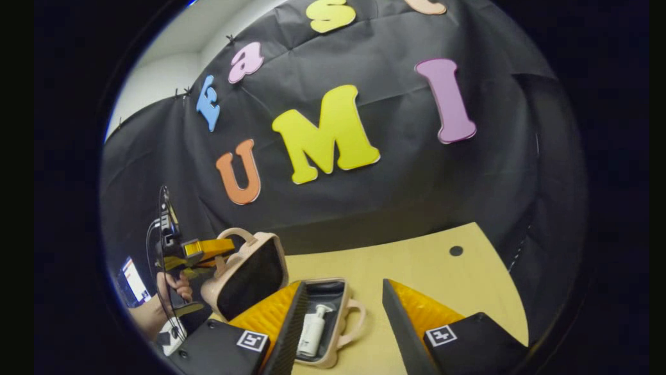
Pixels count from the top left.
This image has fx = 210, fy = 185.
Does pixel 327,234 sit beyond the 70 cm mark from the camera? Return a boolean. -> true
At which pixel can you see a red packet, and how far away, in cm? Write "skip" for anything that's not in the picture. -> skip
